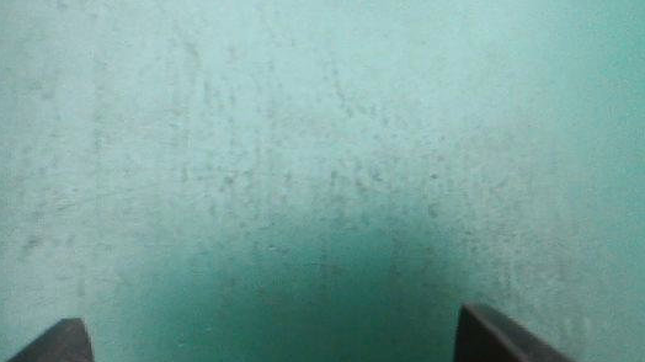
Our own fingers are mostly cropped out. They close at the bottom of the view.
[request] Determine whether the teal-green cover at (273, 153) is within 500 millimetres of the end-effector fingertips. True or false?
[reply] true
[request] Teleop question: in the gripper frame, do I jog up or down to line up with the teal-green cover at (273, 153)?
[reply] down
